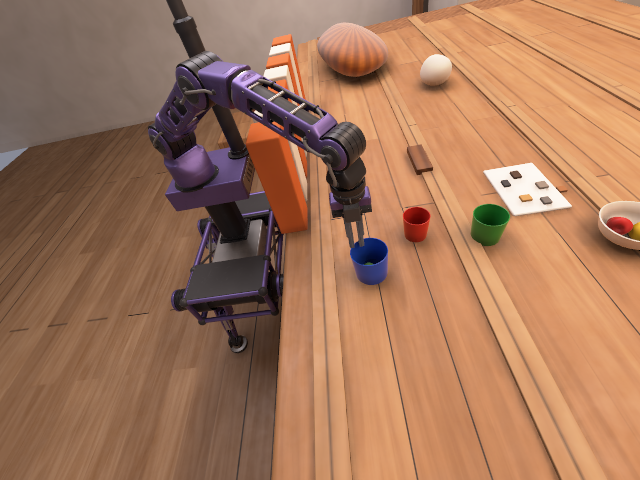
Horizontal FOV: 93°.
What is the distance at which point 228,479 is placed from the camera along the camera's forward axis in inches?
47.52

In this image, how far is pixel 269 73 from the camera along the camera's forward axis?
984 millimetres

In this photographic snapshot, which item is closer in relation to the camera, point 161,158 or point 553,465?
point 553,465

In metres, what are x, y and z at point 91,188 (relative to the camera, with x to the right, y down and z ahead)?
(-2.318, -0.523, 3.088)

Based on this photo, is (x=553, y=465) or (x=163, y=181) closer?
(x=553, y=465)

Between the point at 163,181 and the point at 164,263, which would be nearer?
the point at 164,263

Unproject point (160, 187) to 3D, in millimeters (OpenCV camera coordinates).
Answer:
(-1490, -490, 2843)

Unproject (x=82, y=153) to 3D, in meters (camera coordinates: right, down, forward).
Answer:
(-2.930, -1.067, 3.755)

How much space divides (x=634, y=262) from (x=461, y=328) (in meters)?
0.399

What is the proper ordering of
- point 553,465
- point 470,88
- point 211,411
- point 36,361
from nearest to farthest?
point 553,465
point 470,88
point 211,411
point 36,361

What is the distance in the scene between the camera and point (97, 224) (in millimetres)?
2621

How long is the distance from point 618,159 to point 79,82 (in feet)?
16.383

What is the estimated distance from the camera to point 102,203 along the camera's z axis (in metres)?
2.845

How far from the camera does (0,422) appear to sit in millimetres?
1554

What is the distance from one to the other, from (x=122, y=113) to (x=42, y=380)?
137.99 inches

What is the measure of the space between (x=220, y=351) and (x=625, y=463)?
1.521 meters

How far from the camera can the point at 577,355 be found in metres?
0.545

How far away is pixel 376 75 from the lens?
1575 millimetres

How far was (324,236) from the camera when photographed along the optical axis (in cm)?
85.2

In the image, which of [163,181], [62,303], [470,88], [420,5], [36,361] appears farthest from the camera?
[420,5]

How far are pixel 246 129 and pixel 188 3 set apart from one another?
1632mm

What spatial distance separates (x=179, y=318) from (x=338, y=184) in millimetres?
1600

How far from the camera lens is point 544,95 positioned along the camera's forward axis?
1145 millimetres
